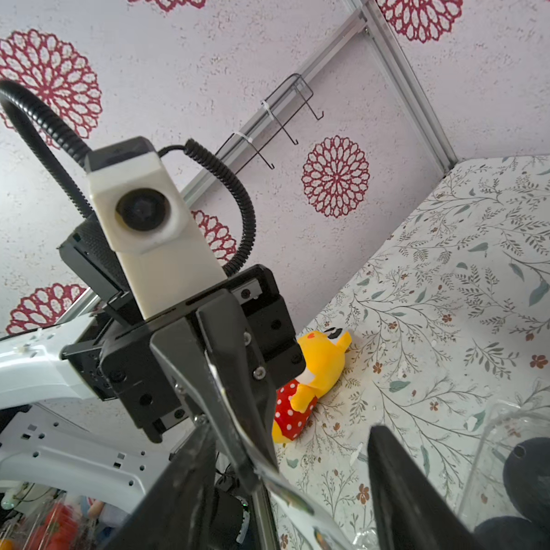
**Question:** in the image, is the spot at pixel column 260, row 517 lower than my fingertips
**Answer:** Yes

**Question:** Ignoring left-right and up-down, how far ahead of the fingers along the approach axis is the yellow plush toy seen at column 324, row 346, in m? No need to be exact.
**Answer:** 0.33

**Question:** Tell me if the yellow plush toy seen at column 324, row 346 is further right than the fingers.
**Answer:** Yes

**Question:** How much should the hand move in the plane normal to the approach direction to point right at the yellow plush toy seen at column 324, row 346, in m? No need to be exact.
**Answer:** 0.05 right / 0.24 down

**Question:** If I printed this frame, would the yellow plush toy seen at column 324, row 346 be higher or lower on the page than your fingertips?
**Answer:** Higher

